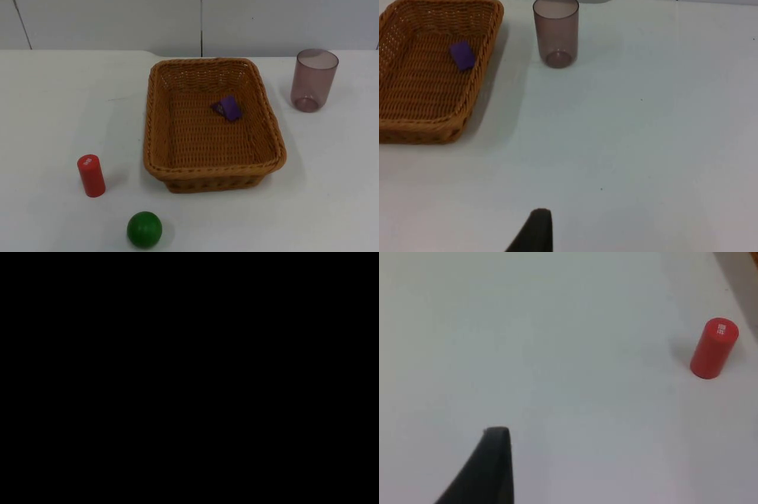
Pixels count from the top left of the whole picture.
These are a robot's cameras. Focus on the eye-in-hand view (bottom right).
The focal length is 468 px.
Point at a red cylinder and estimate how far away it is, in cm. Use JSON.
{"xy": [713, 347], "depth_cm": 43.0}
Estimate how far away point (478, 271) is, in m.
0.58
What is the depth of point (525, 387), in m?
0.46
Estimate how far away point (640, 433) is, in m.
0.42
